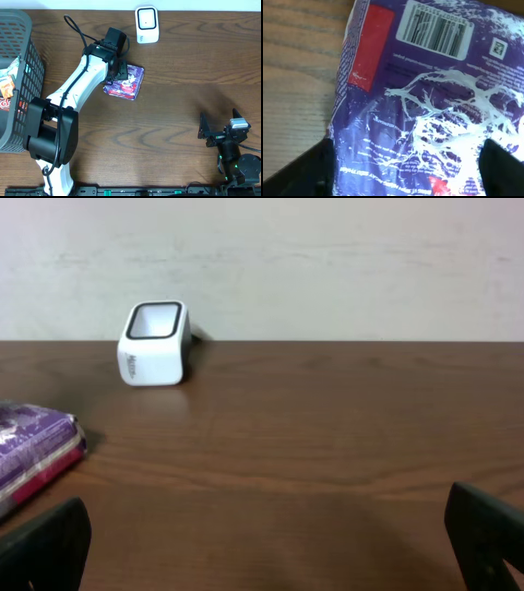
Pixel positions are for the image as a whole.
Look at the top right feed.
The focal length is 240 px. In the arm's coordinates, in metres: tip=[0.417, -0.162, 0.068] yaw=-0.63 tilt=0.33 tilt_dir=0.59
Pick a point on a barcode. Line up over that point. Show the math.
Barcode: at (436, 29)
Spot straight below the gripper: (401, 138)
Error right in the image ~ 0.015 m
Error up in the image ~ 0.048 m
Image right, in the arm's axes = (cos(yaw), sin(yaw)) = (cos(-0.63), sin(-0.63)) = (0.808, -0.589)
Image up, in the arm's axes = (-sin(yaw), cos(yaw)) = (0.589, 0.808)
Move = error right * image right + error up * image up = 0.015 * (0.808, -0.589) + 0.048 * (0.589, 0.808) = (0.040, 0.030) m
Goal = tip + move = (0.417, -0.162) + (0.040, 0.030) = (0.457, -0.132) m
Length of the move = sqrt(0.040**2 + 0.030**2) = 0.050 m
Lined up to begin with (within 0.02 m)? 0.050 >= 0.02, so no
